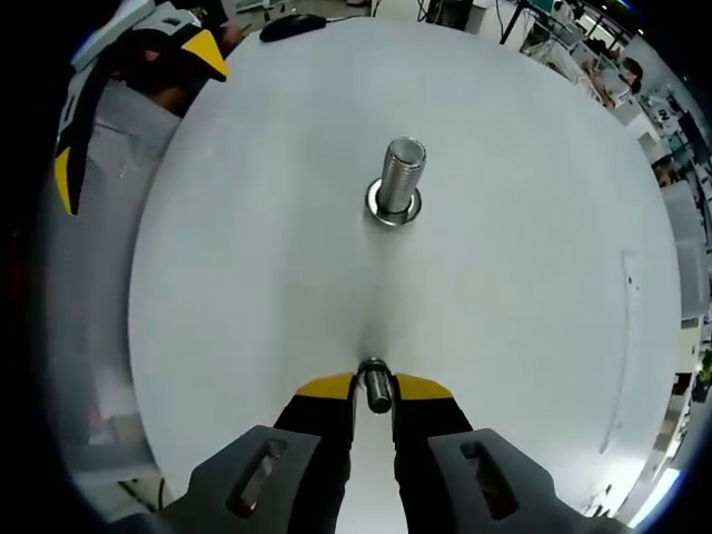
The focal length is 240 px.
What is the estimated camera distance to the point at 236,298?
14.7 centimetres

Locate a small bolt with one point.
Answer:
(375, 385)

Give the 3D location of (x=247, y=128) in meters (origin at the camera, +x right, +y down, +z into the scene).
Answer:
(-0.110, -0.136, 0.173)

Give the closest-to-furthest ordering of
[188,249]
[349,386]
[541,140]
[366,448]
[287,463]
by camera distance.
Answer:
[287,463]
[349,386]
[366,448]
[188,249]
[541,140]

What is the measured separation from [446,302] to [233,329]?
0.15 metres

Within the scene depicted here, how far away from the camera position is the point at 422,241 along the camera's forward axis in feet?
0.51

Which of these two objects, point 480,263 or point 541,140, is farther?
point 541,140

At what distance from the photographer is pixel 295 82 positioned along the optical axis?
0.19 m

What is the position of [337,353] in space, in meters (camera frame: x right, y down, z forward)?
(-0.017, 0.051, 0.142)

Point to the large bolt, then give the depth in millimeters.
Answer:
[397, 184], 112 millimeters

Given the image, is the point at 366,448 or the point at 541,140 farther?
the point at 541,140

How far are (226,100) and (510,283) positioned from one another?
1.115 feet

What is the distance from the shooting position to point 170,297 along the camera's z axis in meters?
0.14

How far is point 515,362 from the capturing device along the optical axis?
0.466 ft

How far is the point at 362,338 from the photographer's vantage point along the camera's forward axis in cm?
14.4

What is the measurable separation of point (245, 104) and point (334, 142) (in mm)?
128

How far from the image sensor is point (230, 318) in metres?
0.14

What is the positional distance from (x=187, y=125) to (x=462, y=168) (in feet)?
0.99

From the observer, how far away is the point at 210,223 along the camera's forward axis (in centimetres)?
15.6
